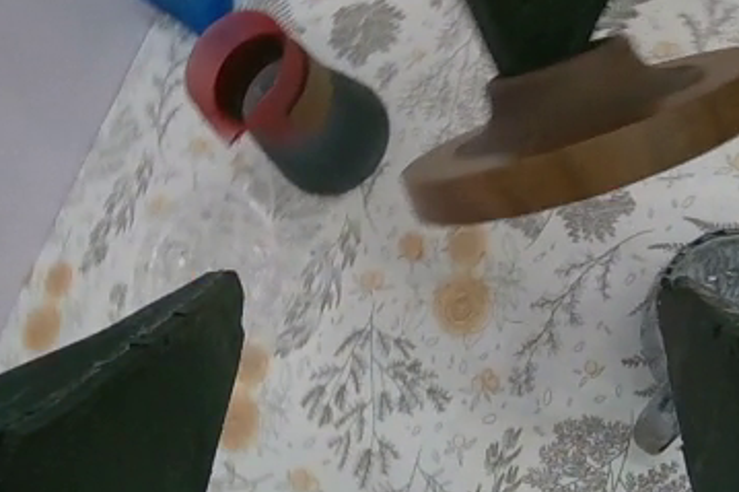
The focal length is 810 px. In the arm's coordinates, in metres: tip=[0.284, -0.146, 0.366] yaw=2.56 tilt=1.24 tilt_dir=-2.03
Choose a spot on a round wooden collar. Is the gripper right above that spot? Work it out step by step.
Round wooden collar: at (581, 128)
Going straight down, the gripper lands at: (665, 425)
Error right in the image ≈ 0.020 m (measured in the arm's xy plane; from this camera angle, the point appears left of the landing spot)
Error up in the image ≈ 0.046 m
Image right, in the arm's axes = (cos(yaw), sin(yaw)) = (cos(2.56), sin(2.56)) = (-0.836, 0.549)
Image up, in the arm's axes = (-sin(yaw), cos(yaw)) = (-0.549, -0.836)
Move = error right × image right + error up × image up = 0.020 × (-0.836, 0.549) + 0.046 × (-0.549, -0.836) = (-0.042, -0.027) m
Goal = tip + move = (0.284, -0.146) + (-0.042, -0.027) = (0.242, -0.173) m
Length of the move = √((-0.042)² + (-0.027)²) = 0.050 m
Lined up (within 0.02 m)? 0.050 ≥ 0.02, so no
